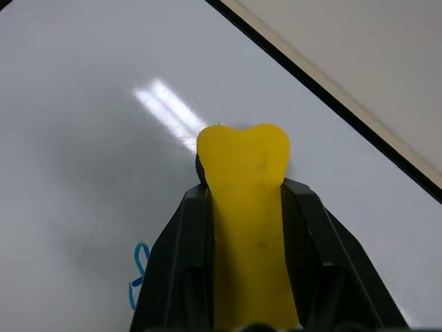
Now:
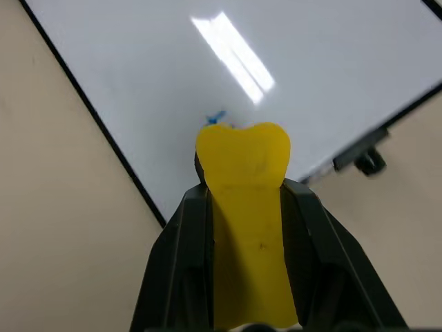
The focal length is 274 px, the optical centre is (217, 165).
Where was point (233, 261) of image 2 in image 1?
moved
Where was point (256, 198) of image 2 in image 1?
moved
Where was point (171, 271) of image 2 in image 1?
on the gripper
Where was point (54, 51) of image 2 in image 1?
out of view
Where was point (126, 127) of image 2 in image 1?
out of view
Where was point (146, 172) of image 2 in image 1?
out of view
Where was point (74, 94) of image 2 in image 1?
out of view
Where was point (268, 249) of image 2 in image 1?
moved
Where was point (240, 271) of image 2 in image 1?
moved
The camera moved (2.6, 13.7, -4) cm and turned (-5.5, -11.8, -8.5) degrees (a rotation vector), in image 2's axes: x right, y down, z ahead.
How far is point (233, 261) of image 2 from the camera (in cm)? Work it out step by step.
Same point in image 1: it moved, so can't triangulate
Depth ≈ 8.4 cm
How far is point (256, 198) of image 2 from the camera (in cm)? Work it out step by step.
Same point in image 1: it moved, so can't triangulate
Depth ≈ 8.8 cm
